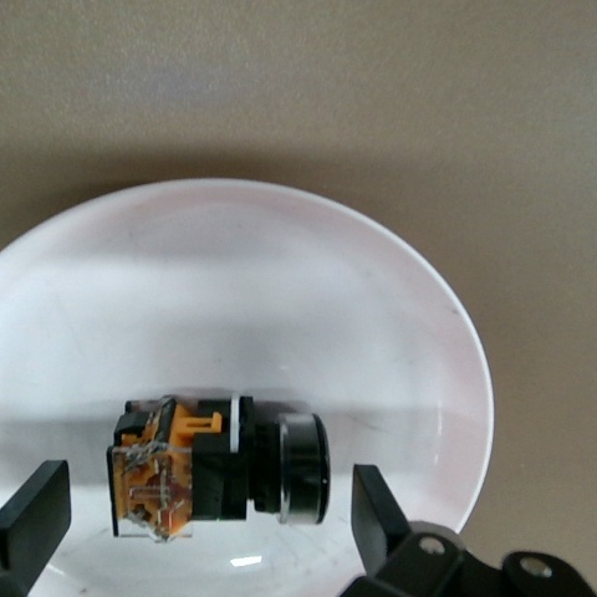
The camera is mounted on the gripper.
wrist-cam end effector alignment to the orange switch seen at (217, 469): 0.1 inches to the right; 0.5 inches up
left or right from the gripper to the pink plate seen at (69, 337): Left
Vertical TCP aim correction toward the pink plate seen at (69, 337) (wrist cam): Up
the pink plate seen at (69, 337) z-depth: 6.1 inches
